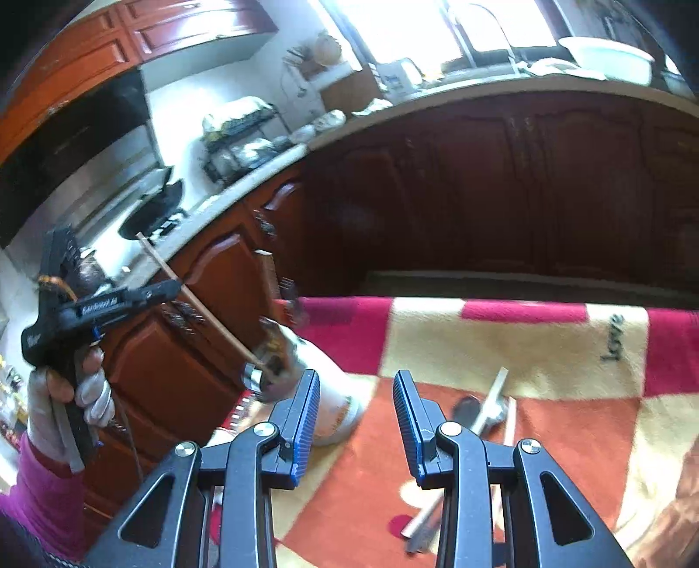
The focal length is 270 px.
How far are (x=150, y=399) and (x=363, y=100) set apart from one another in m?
1.612

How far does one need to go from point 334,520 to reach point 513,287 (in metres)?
1.010

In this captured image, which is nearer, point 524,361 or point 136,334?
point 524,361

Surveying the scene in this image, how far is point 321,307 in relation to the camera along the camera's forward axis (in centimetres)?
45.3

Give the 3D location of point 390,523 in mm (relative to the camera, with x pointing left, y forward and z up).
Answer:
(-40, 213, -220)

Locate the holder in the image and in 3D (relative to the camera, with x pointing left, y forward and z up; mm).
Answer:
(332, 393), at (21, 288, -92)

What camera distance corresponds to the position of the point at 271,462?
68mm

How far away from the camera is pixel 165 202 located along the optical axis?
0.717 meters

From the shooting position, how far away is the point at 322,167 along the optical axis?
1.012 meters

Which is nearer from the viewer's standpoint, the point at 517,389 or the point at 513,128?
the point at 517,389

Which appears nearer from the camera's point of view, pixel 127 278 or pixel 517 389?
pixel 517 389

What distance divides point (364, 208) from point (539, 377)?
0.997 m

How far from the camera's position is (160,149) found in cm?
83.3

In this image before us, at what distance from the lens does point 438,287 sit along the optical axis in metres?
1.134

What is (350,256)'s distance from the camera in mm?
1271

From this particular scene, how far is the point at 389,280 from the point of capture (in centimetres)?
132.0

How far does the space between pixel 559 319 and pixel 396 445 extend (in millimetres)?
232

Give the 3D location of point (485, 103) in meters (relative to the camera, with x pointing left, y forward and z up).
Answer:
(-0.379, 0.525, 0.587)
